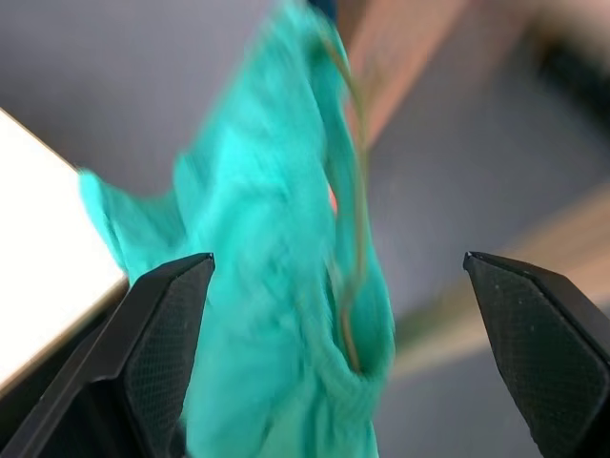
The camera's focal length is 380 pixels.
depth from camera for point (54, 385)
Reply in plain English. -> The image puts point (54, 385) at a depth of 5.9 cm.
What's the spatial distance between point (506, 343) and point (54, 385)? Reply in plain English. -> The direct distance between point (506, 343) and point (54, 385) works out to 9.2 cm.
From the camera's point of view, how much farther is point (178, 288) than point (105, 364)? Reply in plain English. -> From the camera, point (178, 288) is more distant than point (105, 364) by 2.1 cm.
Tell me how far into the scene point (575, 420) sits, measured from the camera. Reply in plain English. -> By my estimate, point (575, 420) is 6.6 cm from the camera.
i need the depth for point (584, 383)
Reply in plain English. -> Point (584, 383) lies at roughly 6.5 cm from the camera.
